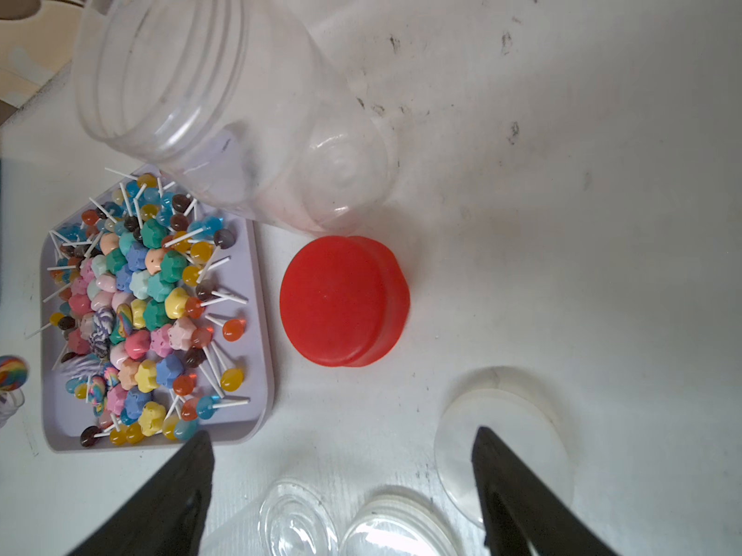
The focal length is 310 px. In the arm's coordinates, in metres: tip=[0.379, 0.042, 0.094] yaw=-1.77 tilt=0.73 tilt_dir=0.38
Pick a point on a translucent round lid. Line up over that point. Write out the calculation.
Translucent round lid: at (397, 527)
Where the gripper would land: (405, 391)
Gap right in the picture ≈ -0.006 m
Gap up in the picture ≈ -0.066 m
Picture right, in the arm's axes = (cos(yaw), sin(yaw)) = (cos(-1.77), sin(-1.77)) = (-0.198, -0.980)
Picture up, in the arm's axes = (-sin(yaw), cos(yaw)) = (0.980, -0.198)
Move = gap right · picture right + gap up · picture up = -0.006 · (-0.198, -0.980) + (-0.066) · (0.980, -0.198) = (-0.063, 0.019) m
Target = tip + move = (0.379, 0.042) + (-0.063, 0.019) = (0.316, 0.061) m
Distance to move = √((-0.063)² + 0.019²) = 0.066 m
Lined up before the move (within 0.02 m)? 0.066 ≥ 0.02, so no
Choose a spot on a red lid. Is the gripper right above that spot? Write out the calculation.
Red lid: at (344, 286)
Where the gripper would land: (405, 391)
Gap right in the picture ≈ -0.022 m
Gap up in the picture ≈ 0.052 m
Picture right, in the arm's axes = (cos(yaw), sin(yaw)) = (cos(-1.77), sin(-1.77)) = (-0.198, -0.980)
Picture up, in the arm's axes = (-sin(yaw), cos(yaw)) = (0.980, -0.198)
Move = gap right · picture right + gap up · picture up = -0.022 · (-0.198, -0.980) + 0.052 · (0.980, -0.198) = (0.055, 0.011) m
Target = tip + move = (0.379, 0.042) + (0.055, 0.011) = (0.434, 0.053) m
Distance to move = √(0.055² + 0.011²) = 0.056 m
Lined up (within 0.02 m)? 0.056 ≥ 0.02, so no
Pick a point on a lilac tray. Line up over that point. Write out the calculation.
Lilac tray: at (236, 423)
Where the gripper would land: (405, 391)
Gap right in the picture ≈ -0.118 m
Gap up in the picture ≈ -0.032 m
Picture right, in the arm's axes = (cos(yaw), sin(yaw)) = (cos(-1.77), sin(-1.77)) = (-0.198, -0.980)
Picture up, in the arm's axes = (-sin(yaw), cos(yaw)) = (0.980, -0.198)
Move = gap right · picture right + gap up · picture up = -0.118 · (-0.198, -0.980) + (-0.032) · (0.980, -0.198) = (-0.008, 0.122) m
Target = tip + move = (0.379, 0.042) + (-0.008, 0.122) = (0.371, 0.164) m
Distance to move = √((-0.008)² + 0.122²) = 0.122 m
Lined up before the move (within 0.02 m)? 0.122 ≥ 0.02, so no
